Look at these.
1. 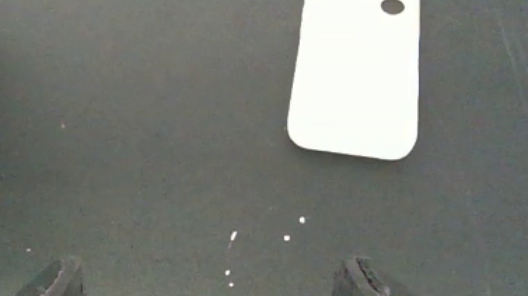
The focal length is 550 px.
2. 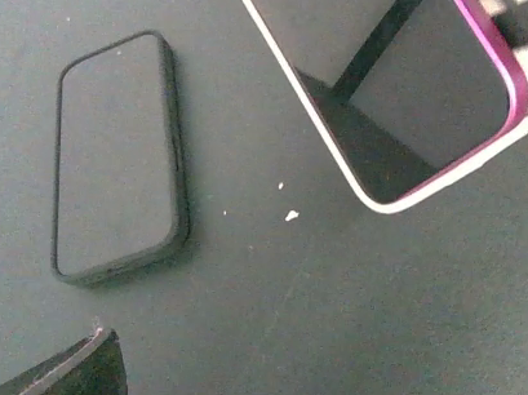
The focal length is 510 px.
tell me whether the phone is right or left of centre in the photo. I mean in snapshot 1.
right
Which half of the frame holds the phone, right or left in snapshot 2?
left
